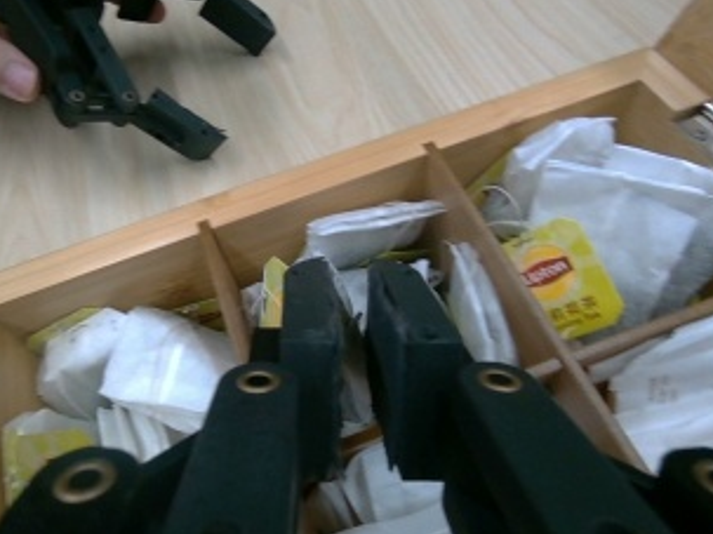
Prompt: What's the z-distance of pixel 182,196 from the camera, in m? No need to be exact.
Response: 0.24 m

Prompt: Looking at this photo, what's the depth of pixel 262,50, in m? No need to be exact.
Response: 0.29 m

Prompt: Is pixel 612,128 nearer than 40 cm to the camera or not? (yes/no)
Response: yes

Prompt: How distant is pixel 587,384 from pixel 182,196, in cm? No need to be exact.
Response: 19 cm

